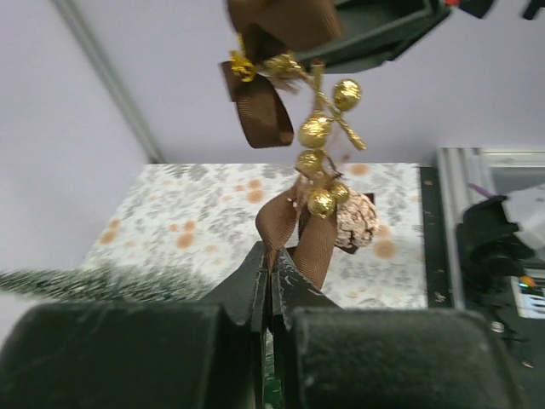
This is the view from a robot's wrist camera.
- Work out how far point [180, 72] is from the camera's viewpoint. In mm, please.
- 732 millimetres
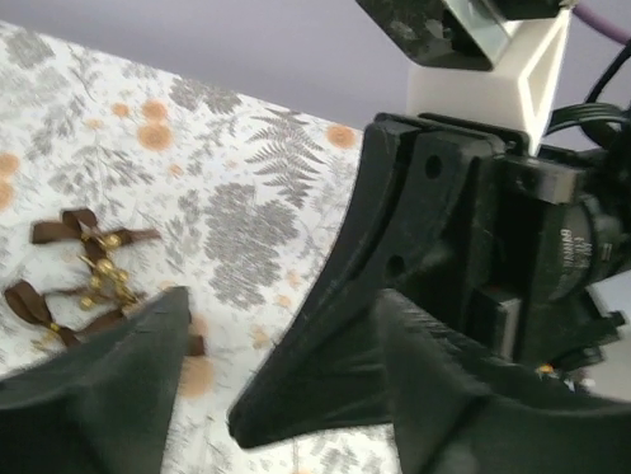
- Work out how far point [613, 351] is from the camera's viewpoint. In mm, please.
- 602 millimetres
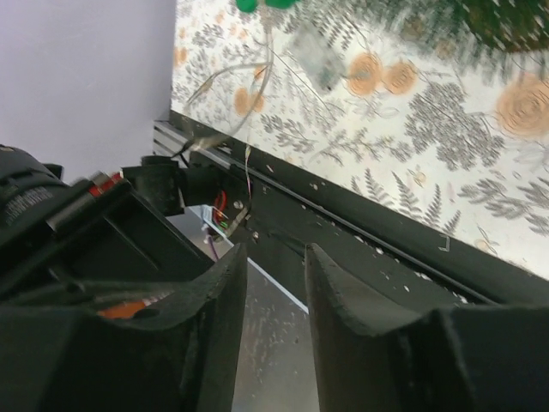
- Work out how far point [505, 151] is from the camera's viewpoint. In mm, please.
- 242 millimetres
